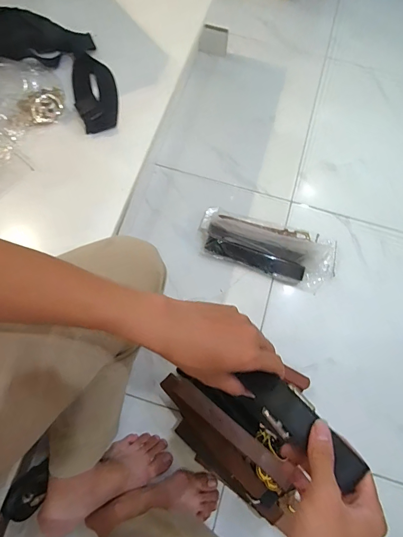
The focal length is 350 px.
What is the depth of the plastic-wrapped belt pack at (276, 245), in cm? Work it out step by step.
Endpoints: (199, 226), (334, 270)
Real size ≈ 35.4 cm
Size in the image = √((334 - 199)² + (270 - 226)²) = 142 px
Depth = focal length · real size / size in the image = 350 · 35.4 / 142 = 87.3 cm
